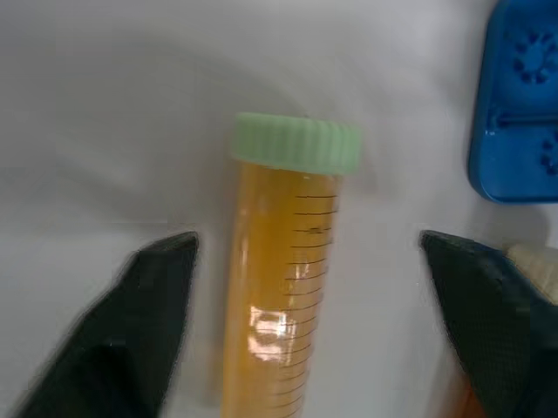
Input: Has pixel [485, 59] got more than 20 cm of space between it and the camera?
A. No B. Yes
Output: A
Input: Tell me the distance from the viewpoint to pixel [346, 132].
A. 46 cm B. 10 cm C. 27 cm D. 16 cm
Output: B
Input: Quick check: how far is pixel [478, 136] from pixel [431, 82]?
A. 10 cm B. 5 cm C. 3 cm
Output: C
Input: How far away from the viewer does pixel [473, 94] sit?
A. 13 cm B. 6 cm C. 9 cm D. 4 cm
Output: A
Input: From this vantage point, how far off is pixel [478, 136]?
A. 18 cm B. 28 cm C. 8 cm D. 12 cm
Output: D
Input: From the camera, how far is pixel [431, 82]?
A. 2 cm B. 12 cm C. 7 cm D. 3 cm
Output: B
